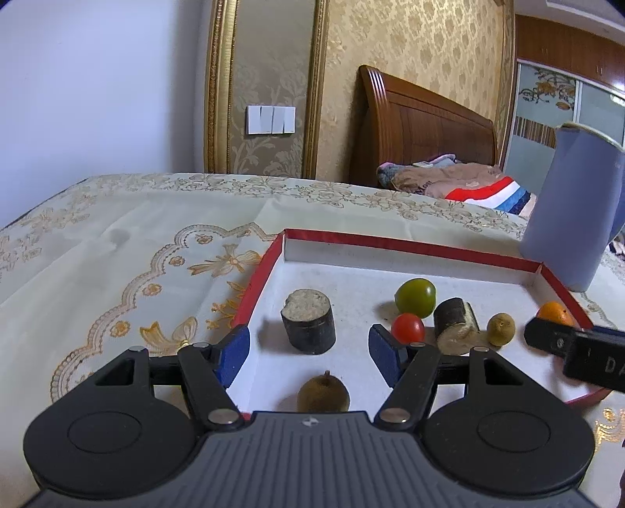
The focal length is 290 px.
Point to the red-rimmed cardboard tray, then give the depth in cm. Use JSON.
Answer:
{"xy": [410, 244], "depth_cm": 28.5}

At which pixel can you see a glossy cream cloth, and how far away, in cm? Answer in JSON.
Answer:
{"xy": [128, 249], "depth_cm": 29.0}

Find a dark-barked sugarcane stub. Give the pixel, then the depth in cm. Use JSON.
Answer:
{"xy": [308, 322], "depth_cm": 18.0}

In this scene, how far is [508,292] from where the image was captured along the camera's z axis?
27.6 cm

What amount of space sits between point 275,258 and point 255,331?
0.083 meters

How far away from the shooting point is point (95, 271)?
248mm

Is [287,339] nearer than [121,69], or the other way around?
[287,339]

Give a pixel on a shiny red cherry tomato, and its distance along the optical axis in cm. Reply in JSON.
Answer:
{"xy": [407, 328], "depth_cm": 19.8}

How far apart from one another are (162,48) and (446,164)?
1.389 meters

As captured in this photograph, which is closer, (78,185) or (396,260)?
(396,260)

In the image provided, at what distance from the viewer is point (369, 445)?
0.166ft

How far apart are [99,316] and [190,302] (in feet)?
0.278

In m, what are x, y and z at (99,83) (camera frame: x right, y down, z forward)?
(-0.571, -0.477, 0.528)

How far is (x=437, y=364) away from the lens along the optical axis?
3.26 inches

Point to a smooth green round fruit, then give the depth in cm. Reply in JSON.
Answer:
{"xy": [415, 298], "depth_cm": 22.2}

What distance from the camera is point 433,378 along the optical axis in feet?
0.250

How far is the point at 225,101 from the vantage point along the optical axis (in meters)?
0.711

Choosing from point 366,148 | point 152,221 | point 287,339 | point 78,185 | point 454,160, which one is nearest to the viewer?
point 287,339

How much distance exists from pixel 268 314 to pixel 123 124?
2.523ft

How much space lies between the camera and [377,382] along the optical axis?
179 mm

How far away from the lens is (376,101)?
101.8cm

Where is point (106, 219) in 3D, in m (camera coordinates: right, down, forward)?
(-0.299, -0.059, 0.353)
